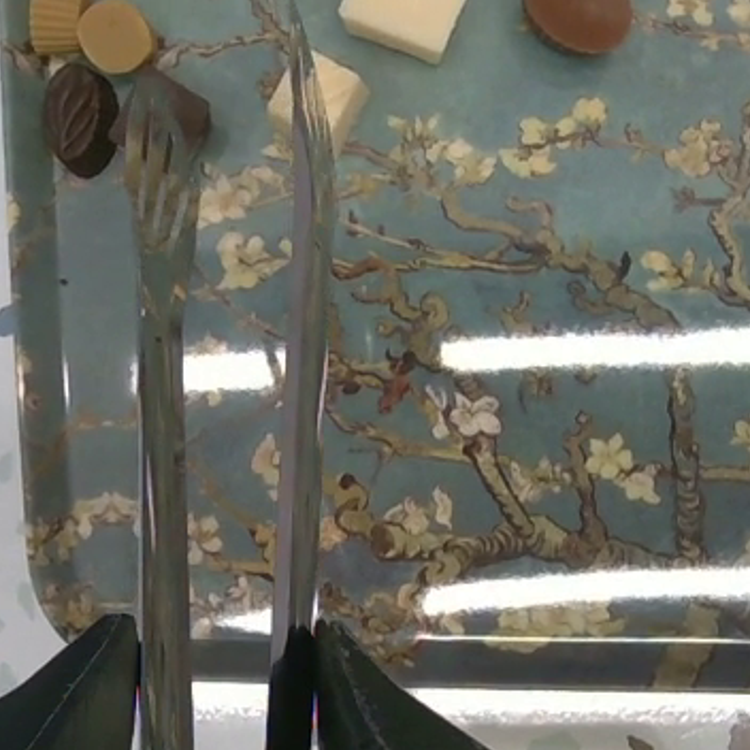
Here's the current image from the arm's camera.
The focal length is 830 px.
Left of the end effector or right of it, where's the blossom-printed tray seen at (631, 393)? Right.
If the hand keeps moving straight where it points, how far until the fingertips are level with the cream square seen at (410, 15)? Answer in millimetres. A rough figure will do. 206 mm.
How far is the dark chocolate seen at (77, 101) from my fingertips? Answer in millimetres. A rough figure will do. 214 mm.
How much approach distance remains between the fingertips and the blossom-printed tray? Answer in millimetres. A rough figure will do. 127 mm.
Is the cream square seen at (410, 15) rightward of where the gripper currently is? Yep.
